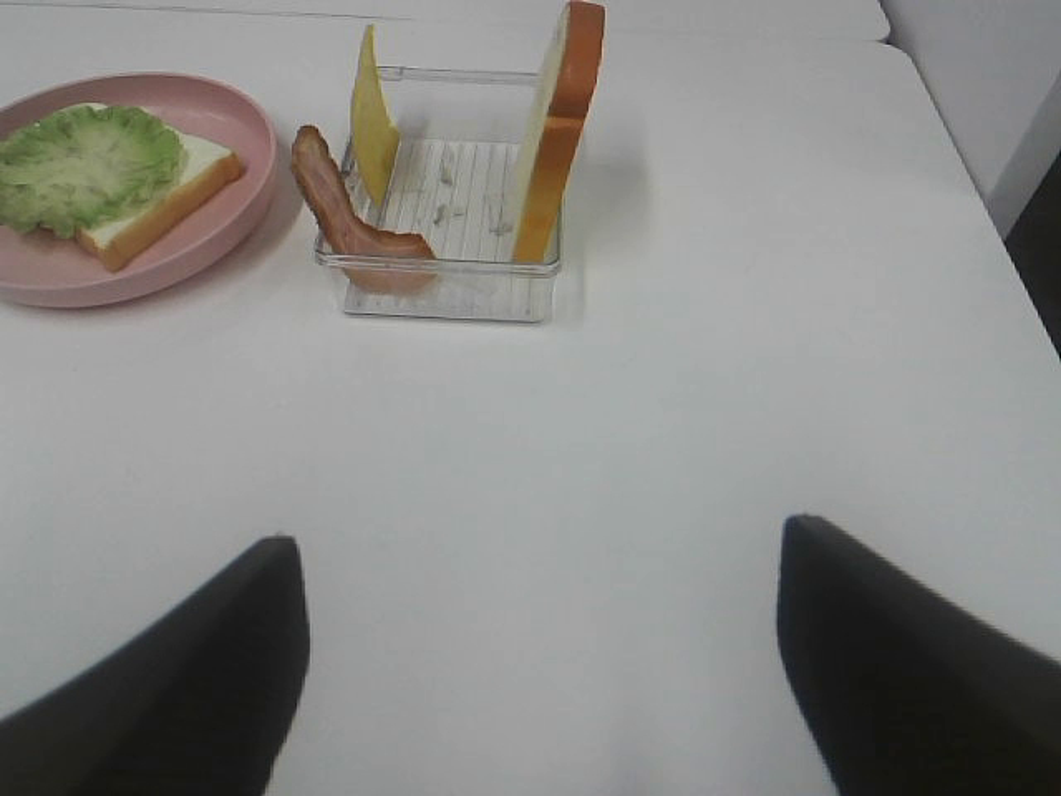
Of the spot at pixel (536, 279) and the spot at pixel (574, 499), the spot at pixel (574, 499) is lower.
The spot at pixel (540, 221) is 4.3 cm above the tabletop.
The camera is 35.0 cm above the tabletop.
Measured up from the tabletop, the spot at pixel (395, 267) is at 4.2 cm.
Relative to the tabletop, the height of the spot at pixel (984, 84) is 4.3 cm.
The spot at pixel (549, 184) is 6.8 cm above the tabletop.
